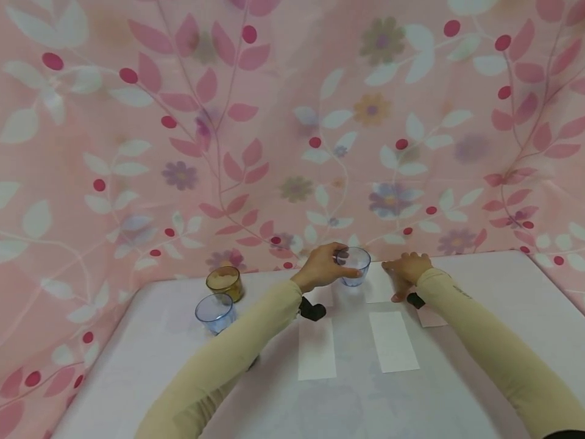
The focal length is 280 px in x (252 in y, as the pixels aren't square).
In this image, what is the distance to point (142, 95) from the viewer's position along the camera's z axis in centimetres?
50.1

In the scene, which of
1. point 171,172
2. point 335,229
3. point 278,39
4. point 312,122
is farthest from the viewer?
point 335,229

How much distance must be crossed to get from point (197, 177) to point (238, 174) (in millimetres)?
98

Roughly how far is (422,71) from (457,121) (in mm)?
124

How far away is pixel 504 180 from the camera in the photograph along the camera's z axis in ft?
1.89

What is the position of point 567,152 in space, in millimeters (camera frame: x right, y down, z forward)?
(522, -141, 478)

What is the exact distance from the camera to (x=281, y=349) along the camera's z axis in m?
0.57

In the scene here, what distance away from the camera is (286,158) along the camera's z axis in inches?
21.84

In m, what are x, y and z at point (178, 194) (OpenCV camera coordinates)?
(-0.240, -0.059, 0.646)

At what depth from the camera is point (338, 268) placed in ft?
1.70

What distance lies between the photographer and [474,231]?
65.5 cm

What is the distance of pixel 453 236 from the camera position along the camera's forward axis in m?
0.67

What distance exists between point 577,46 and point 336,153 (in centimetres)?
43.5

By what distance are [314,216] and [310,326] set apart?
26.4cm

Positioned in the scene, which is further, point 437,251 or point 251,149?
point 437,251

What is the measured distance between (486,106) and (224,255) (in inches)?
26.39

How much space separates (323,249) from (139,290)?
0.49 metres

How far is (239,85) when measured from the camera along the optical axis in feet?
1.52

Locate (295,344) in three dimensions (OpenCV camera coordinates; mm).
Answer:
(8, 278, 576)

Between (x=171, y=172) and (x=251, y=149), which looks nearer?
(x=251, y=149)

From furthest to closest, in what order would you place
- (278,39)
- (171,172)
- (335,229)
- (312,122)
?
(335,229) > (171,172) > (312,122) > (278,39)

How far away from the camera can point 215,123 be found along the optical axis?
20.74 inches
